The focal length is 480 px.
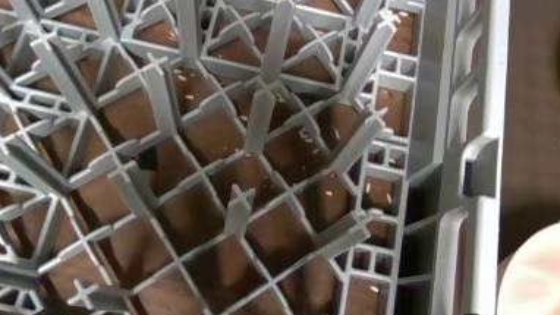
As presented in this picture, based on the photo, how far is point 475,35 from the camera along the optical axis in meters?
0.271

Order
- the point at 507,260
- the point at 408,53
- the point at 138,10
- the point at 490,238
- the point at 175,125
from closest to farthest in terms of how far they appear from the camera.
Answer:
the point at 490,238
the point at 507,260
the point at 175,125
the point at 138,10
the point at 408,53

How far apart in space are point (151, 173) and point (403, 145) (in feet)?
0.531

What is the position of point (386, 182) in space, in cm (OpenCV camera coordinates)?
(6.8, 1.6, 30.9)

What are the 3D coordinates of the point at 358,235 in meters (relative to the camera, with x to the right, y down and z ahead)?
(0.035, 0.035, 0.215)

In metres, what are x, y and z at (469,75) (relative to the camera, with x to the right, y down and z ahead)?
(0.102, -0.044, 0.261)

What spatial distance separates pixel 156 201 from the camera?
28.2cm

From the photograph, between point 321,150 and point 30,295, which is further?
point 321,150

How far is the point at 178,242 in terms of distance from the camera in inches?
11.07

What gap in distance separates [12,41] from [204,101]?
13.9 cm

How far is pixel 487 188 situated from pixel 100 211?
0.698 feet

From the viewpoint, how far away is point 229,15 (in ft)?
1.066

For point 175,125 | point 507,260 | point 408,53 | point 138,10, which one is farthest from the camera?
point 408,53

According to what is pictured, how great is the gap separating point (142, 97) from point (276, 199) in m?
0.110

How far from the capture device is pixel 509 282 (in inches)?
9.46

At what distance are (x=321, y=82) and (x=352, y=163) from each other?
0.221 ft

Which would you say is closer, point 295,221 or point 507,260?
point 507,260

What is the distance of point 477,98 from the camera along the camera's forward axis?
0.254 m

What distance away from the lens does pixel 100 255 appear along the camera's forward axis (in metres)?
0.271

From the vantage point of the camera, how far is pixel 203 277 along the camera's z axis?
27.7 cm

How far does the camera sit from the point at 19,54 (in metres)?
0.300

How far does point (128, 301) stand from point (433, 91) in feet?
0.723

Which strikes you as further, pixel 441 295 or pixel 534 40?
pixel 534 40
